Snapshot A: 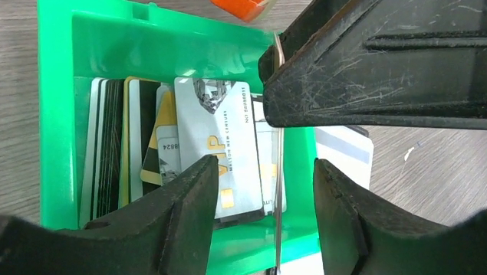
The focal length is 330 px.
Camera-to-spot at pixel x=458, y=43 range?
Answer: Somewhere near 3.5 in.
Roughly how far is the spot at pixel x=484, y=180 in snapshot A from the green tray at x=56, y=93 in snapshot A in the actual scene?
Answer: About 23.2 in apart.
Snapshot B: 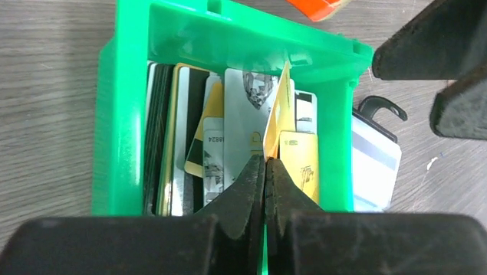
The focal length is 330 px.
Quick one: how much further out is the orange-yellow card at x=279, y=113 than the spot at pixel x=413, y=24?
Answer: It's 1.0 in farther away.
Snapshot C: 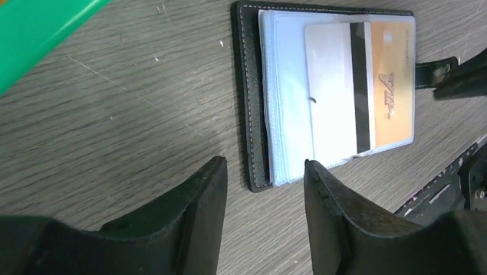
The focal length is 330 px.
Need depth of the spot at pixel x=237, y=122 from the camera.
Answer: 7.1 in, roughly.
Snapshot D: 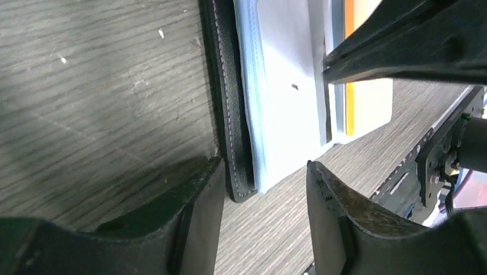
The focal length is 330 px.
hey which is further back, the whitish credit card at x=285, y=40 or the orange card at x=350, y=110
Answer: The orange card is further.
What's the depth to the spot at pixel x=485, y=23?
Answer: It's roughly 3.2 in from the lens.
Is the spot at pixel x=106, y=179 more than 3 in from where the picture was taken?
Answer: Yes.
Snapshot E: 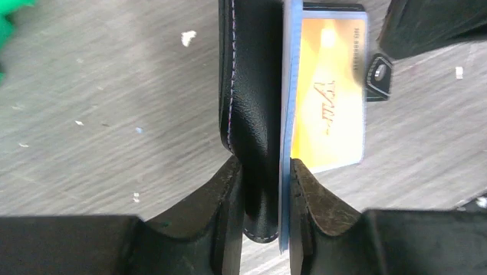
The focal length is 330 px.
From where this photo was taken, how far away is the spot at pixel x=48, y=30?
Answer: 7.6 in from the camera.
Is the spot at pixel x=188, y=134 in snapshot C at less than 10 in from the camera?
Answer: Yes.
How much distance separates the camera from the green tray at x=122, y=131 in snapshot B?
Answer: It's about 4.3 in away.
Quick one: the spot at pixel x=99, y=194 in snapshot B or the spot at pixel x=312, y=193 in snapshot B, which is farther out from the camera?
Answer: the spot at pixel x=312, y=193 in snapshot B
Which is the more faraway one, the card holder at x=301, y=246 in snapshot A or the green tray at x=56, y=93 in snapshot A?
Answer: That would be the card holder.
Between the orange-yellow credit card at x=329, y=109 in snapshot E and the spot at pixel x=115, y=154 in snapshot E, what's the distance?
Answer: Roughly 5.3 in in a straight line.
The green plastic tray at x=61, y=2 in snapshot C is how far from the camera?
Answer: 2.8 in.
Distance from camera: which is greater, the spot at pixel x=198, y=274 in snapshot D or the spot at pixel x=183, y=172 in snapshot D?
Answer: Farther: the spot at pixel x=183, y=172 in snapshot D
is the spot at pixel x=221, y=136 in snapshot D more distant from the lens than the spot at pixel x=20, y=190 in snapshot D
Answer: Yes.
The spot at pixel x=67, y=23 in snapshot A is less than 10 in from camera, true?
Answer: Yes.
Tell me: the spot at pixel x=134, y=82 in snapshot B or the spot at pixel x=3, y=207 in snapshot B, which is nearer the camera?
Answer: The spot at pixel x=134, y=82 in snapshot B is closer.
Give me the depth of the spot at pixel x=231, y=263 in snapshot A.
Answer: The camera is 5.7 in from the spot at pixel x=231, y=263 in snapshot A.
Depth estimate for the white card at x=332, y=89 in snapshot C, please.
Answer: The camera is 7.9 in from the white card at x=332, y=89 in snapshot C.
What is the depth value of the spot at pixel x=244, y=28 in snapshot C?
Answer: I'd estimate 6.7 in.
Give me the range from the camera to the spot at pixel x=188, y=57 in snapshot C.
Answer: Roughly 6.4 in.
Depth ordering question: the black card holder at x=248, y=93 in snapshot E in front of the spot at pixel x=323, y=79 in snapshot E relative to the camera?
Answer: Yes.
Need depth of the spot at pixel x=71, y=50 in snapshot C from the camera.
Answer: It's 5.4 in away.
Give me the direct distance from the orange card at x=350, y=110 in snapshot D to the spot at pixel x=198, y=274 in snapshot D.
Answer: Roughly 5.6 in in a straight line.
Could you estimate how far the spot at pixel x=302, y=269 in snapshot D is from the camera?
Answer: That's 8.7 in.
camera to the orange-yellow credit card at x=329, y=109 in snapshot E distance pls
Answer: It's 7.7 in away.
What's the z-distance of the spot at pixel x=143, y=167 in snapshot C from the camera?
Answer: 6.3 in, roughly.
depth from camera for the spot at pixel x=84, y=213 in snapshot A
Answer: That's 7.2 in.
